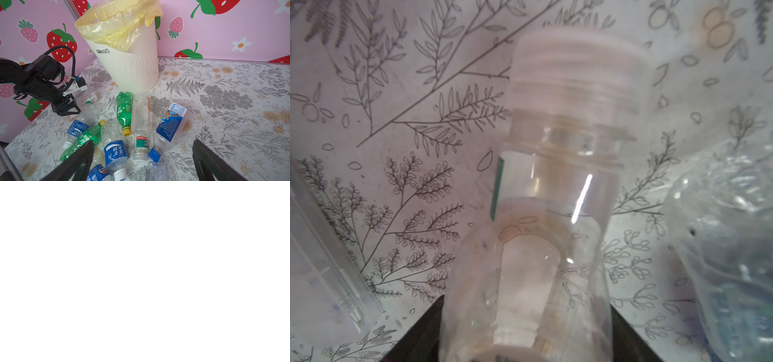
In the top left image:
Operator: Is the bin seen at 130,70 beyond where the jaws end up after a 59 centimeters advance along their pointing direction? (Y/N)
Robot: N
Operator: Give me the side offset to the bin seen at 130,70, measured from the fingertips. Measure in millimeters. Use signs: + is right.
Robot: -41
